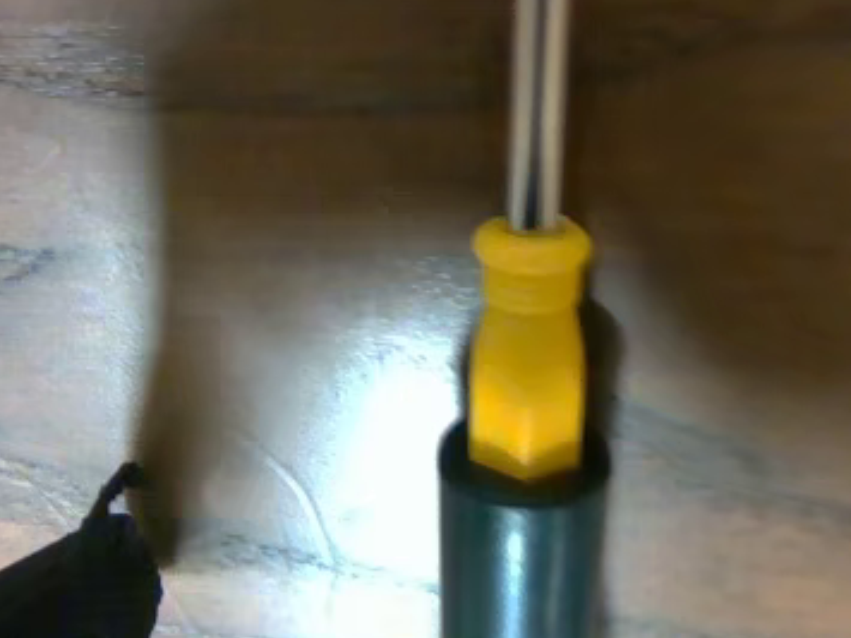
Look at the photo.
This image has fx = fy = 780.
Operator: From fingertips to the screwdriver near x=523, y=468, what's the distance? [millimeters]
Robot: 27 millimetres
